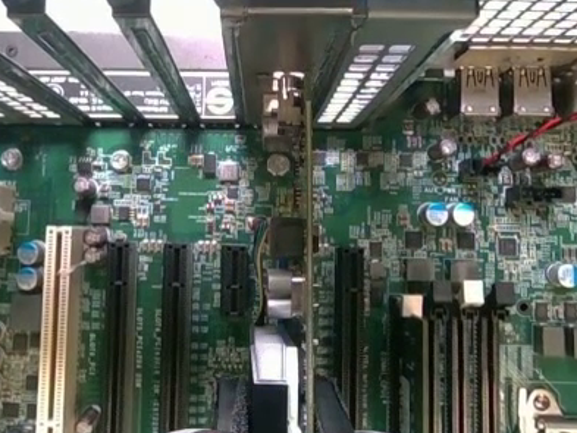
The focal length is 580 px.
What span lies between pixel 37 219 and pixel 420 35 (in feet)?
0.509

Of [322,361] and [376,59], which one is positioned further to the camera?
[322,361]

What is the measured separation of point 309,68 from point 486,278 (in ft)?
0.381

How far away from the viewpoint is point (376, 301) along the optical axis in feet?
0.702

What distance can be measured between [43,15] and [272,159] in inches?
4.59

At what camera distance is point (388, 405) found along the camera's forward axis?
213 millimetres

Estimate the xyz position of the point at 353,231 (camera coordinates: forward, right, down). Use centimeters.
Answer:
(21.4, 2.3, 0.5)

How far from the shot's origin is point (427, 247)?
215 mm

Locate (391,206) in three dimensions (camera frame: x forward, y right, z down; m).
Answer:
(0.215, 0.037, -0.004)

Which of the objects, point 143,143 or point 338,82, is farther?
point 143,143

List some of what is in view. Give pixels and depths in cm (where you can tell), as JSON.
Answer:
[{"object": "gpu", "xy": [307, 260]}, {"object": "green motherboard", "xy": [188, 187], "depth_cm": 21.1}]

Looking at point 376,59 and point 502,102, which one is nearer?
point 376,59

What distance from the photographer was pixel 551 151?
0.212 metres

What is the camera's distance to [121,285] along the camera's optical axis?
0.206 meters

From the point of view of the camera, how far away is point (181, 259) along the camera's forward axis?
20.9 cm

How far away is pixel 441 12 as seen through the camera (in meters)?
0.107

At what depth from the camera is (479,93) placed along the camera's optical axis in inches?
7.99

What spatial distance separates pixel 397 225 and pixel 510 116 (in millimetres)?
56
